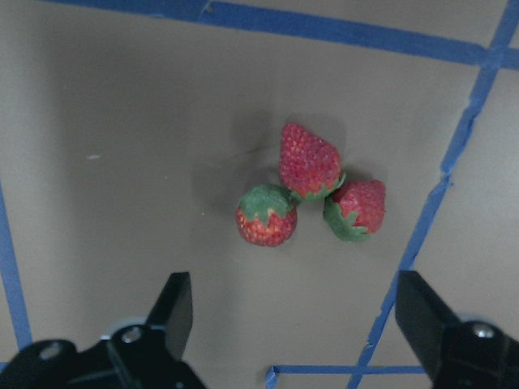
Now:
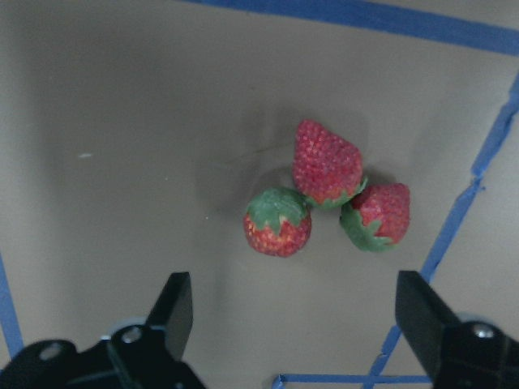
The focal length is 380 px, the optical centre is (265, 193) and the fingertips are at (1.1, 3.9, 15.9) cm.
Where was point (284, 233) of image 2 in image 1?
[272, 224]
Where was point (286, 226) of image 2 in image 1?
[274, 218]
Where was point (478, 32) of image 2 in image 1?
[438, 45]
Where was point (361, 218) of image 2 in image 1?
[340, 210]
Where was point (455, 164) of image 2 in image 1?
[425, 162]
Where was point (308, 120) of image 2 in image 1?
[292, 123]
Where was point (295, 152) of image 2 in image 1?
[281, 152]
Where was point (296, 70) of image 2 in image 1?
[280, 80]
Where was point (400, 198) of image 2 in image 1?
[375, 192]
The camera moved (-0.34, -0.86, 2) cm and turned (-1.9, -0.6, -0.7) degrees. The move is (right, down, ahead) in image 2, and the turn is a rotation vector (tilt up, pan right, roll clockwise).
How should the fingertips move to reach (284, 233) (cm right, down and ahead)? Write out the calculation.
In image 1: (272, 224)
Lens distortion: small
Without the rotation = (272, 224) rotated by (1.9, 0.6, 0.7) degrees = (276, 211)
Parallax in y = 211 - 233 = -22 px
Pixels from centre = 211 - 193 = 18 px
Depth = (focal length · move down - pixels from centre · move ahead) / parallax = (380 · (-0.86) - 18 · 2) / (-22) = (-326.8 - 36) / (-22) = -362.8 / (-22) = 16.5 cm
Right of the camera = (x - centre x) · depth / focal length = (284 - 265) · 16.5 / 380 = 0.8 cm
Down from the camera = (y - centre y) · depth / focal length = (233 - 193) · 16.5 / 380 = 1.7 cm
From the fingertips = (right, down, depth) - fingertips = (0.8, 1.7, 16.5) - (1.1, 3.9, 15.9) = (-0.3, -2.2, 0.6) cm
Would closing now pinch that exact spot? no
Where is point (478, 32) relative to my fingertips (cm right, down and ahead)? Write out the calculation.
In image 1: (438, 45)
Lens distortion: small
Without the rotation = (438, 45) rotated by (1.9, 0.6, 0.7) degrees = (447, 32)
Parallax in x = 447 - 478 = -31 px
Pixels from centre = 447 - 265 = 182 px
Depth = (focal length · move right - pixels from centre · move ahead) / parallax = (380 · (-0.34) - 182 · 2) / (-31) = (-129.2 - 364) / (-31) = -493.2 / (-31) = 15.9 cm
Right of the camera = (x - centre x) · depth / focal length = (478 - 265) · 15.9 / 380 = 8.9 cm
Down from the camera = (y - centre y) · depth / focal length = (32 - 193) · 15.9 / 380 = -6.7 cm
From the fingertips = (right, down, depth) - fingertips = (8.9, -6.7, 15.9) - (1.1, 3.9, 15.9) = (7.8, -10.6, 0.0) cm
Would closing now pinch that exact spot? no
